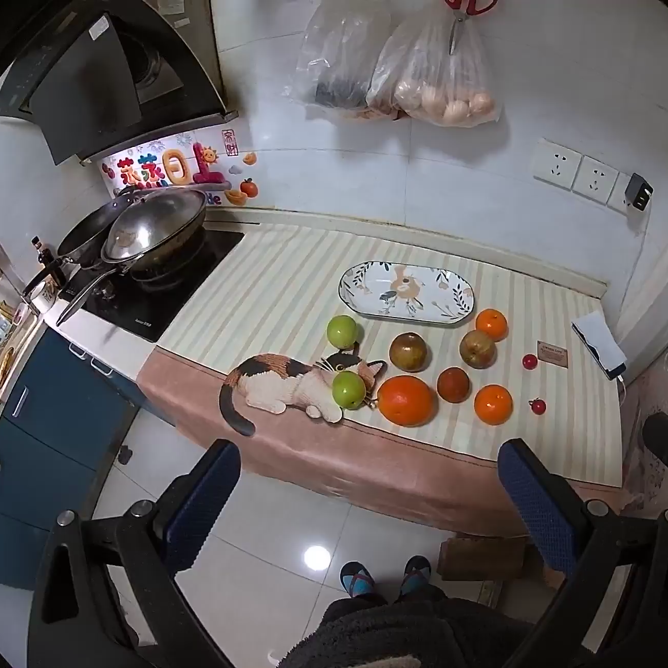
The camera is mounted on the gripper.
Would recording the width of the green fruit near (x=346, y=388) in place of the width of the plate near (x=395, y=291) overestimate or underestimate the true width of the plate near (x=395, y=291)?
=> underestimate
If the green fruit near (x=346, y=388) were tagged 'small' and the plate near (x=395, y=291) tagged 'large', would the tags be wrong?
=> no
